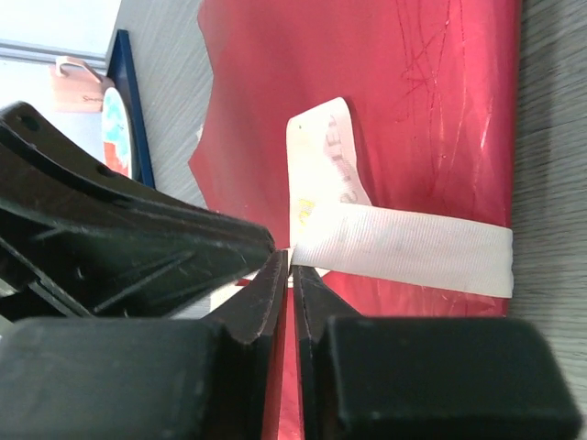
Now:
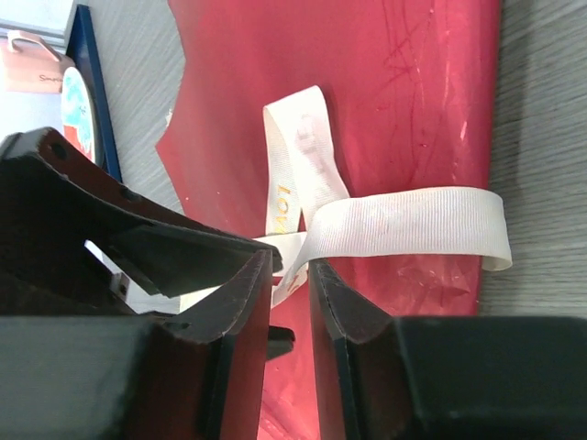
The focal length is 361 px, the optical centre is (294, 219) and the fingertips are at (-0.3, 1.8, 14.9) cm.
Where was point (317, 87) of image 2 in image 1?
[341, 98]
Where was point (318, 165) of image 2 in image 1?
[345, 172]
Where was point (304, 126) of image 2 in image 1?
[332, 132]
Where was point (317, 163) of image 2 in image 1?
[344, 170]
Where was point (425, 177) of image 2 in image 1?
[446, 188]
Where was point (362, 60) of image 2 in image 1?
[380, 72]
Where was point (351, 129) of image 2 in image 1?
[372, 140]
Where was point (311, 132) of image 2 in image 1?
[338, 139]
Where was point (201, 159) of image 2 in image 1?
[229, 172]
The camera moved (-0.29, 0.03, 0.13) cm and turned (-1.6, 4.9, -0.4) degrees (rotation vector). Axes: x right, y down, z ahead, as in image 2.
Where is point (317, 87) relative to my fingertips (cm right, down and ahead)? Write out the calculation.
In image 1: (341, 98)
Lens distortion: small
Corrected for the turn = (341, 98) rotated by (1.6, -4.9, 0.4) degrees = (311, 88)
Shift in x = 311 − 317 = -6 px, too small to triangulate
Depth ≈ 16.6 cm
Right of the camera = (x − centre x) × depth ÷ focal length = (317 − 294) × 16.6 ÷ 361 = 1.1 cm
Down from the camera = (y − centre y) × depth ÷ focal length = (87 − 219) × 16.6 ÷ 361 = -6.1 cm
Offset = (right, down, depth) − fingertips = (1.1, -6.1, 16.6) − (-0.3, 1.8, 14.9) = (1.4, -7.9, 1.7) cm
Is that point where the fingertips would close? no
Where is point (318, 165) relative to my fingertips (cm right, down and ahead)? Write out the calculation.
In image 1: (345, 172)
Lens distortion: small
Corrected for the turn = (345, 172) rotated by (1.6, -4.9, 0.4) degrees = (314, 162)
Shift in x = 314 − 318 = -4 px, too small to triangulate
Depth ≈ 16.5 cm
Right of the camera = (x − centre x) × depth ÷ focal length = (318 − 294) × 16.5 ÷ 361 = 1.1 cm
Down from the camera = (y − centre y) × depth ÷ focal length = (165 − 219) × 16.5 ÷ 361 = -2.5 cm
Offset = (right, down, depth) − fingertips = (1.1, -2.5, 16.5) − (-0.3, 1.8, 14.9) = (1.4, -4.3, 1.6) cm
Is that point where the fingertips would close? no
